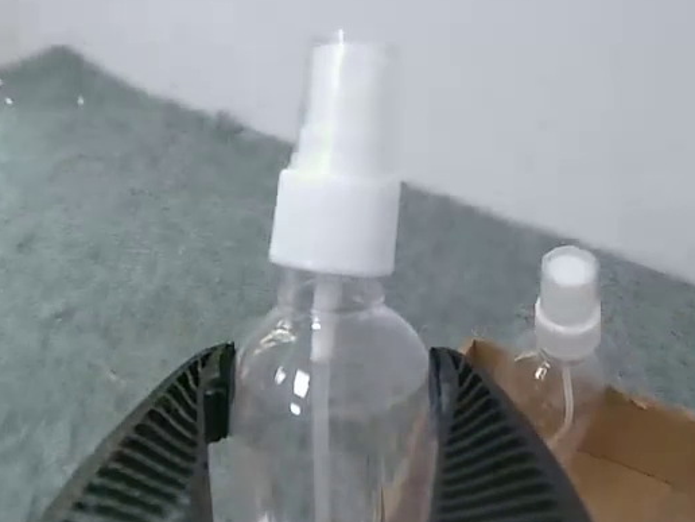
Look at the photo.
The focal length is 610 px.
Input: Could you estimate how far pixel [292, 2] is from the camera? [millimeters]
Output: 512 mm.
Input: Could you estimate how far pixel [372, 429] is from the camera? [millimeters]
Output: 121 mm.
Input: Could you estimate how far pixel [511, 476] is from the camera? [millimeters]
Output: 90 mm.
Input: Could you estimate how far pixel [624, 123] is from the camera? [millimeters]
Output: 439 mm.
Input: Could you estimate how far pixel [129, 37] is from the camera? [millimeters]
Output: 641 mm.
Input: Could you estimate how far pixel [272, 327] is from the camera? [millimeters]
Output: 123 mm.
